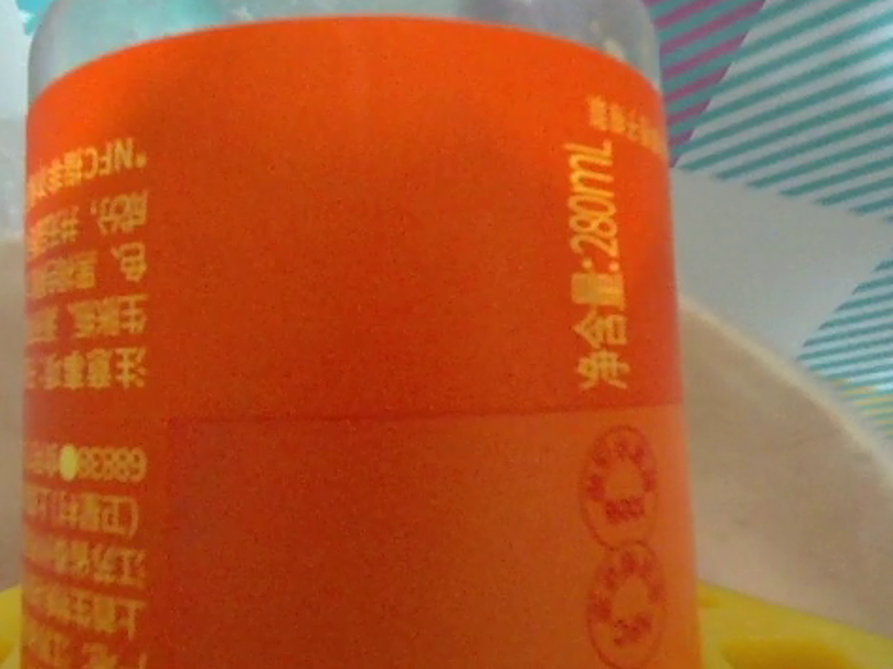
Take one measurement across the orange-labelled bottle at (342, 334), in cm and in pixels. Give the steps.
Physical size ≈ 5.5 cm
Edge pixels: (27, 334), (677, 334)
Size in the image = 677 − 27 = 650 px
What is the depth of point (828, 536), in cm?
15.4
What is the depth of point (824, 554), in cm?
15.5
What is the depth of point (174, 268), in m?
0.053
